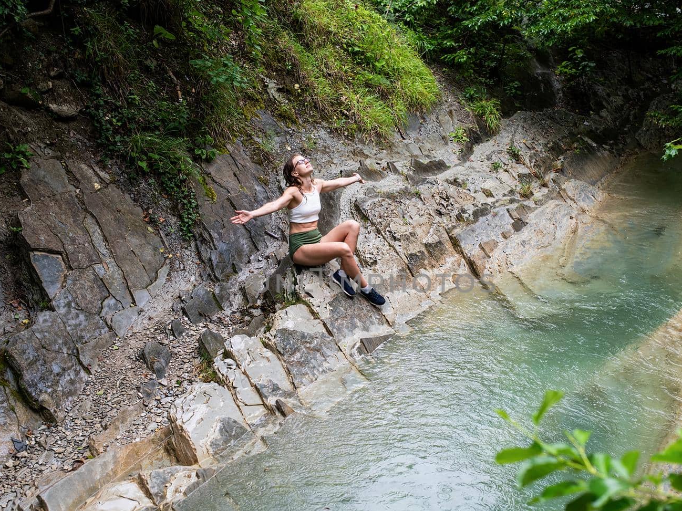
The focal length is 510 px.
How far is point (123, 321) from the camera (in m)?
4.727
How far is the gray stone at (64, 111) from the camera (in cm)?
501.2
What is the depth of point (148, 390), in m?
4.273
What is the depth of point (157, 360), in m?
4.488
